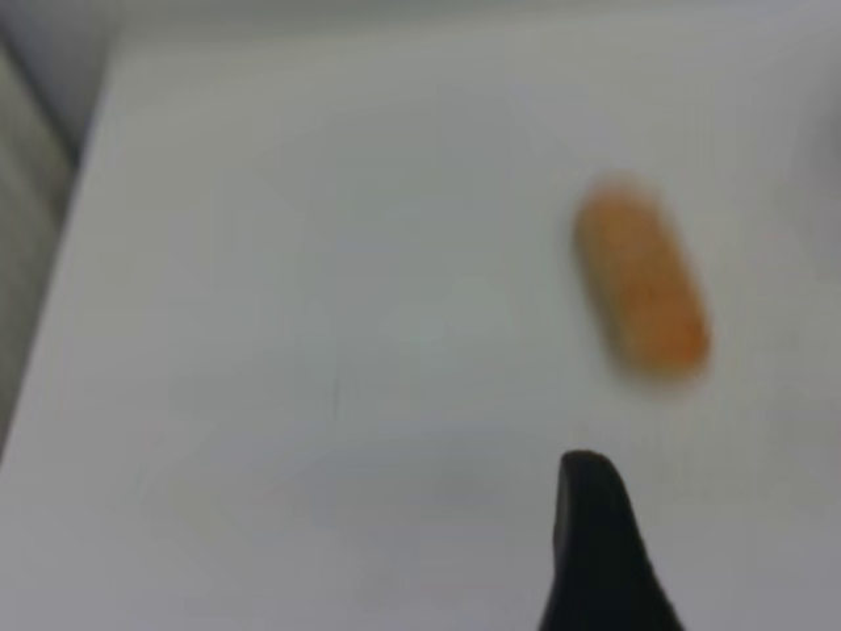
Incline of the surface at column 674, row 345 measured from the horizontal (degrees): 19°
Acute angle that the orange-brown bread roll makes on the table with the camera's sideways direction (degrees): 90°
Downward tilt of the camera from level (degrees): 55°
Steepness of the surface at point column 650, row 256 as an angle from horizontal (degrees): 9°
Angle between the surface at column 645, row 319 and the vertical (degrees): 73°
